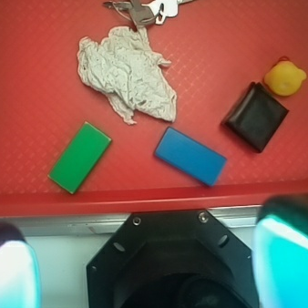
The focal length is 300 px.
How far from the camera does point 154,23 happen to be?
11.22 inches

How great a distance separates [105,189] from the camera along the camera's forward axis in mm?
284

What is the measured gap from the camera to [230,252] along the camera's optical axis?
0.27m

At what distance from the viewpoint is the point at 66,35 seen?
284mm

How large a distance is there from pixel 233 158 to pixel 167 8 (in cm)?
15.9

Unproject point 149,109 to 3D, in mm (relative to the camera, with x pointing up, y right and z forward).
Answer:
(41, -4, 276)

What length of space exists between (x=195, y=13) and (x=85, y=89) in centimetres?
13.3

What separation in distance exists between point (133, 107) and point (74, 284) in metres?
0.18

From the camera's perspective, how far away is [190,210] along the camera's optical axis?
27.3 centimetres

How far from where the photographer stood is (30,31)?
0.28 metres

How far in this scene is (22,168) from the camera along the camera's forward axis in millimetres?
282

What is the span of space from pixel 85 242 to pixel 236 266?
0.14 m

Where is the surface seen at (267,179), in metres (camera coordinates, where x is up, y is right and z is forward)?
(-0.025, 0.109, 0.290)

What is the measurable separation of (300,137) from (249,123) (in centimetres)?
6.3

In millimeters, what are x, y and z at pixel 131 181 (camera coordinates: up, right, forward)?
(-26, -21, 285)

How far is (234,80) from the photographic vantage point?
290 millimetres

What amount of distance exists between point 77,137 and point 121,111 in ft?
0.16

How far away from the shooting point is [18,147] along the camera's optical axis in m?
0.28
